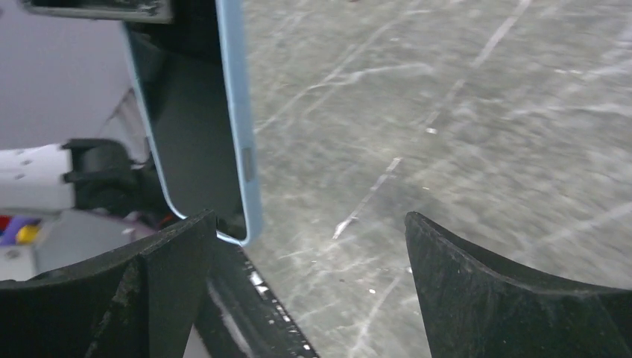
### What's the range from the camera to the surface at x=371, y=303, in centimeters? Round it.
32 centimeters

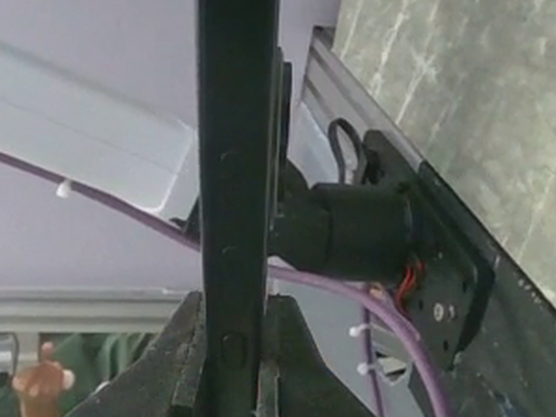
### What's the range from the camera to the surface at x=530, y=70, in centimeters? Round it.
41 centimeters

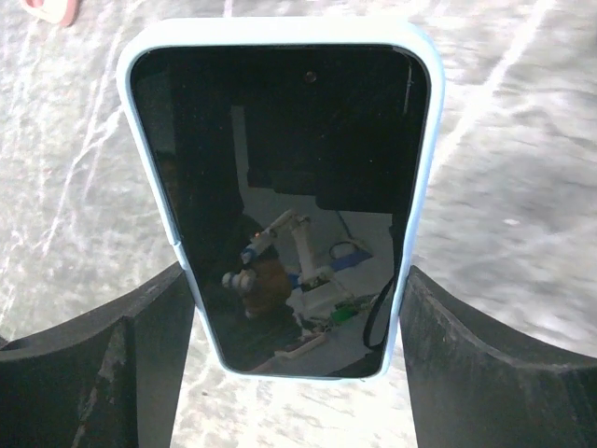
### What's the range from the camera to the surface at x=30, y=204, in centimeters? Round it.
43 centimeters

